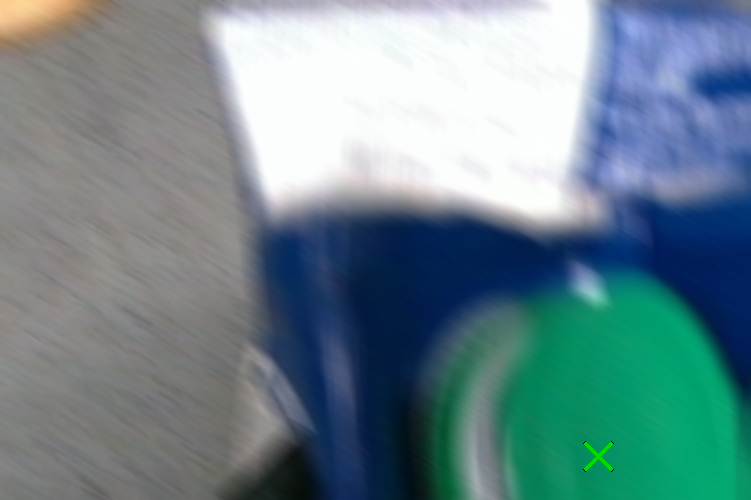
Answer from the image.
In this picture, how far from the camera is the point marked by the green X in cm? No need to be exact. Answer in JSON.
{"result_cm": 7}

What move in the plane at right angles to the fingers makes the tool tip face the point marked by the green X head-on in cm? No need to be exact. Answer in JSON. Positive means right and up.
{"right_cm": 0, "up_cm": 2}

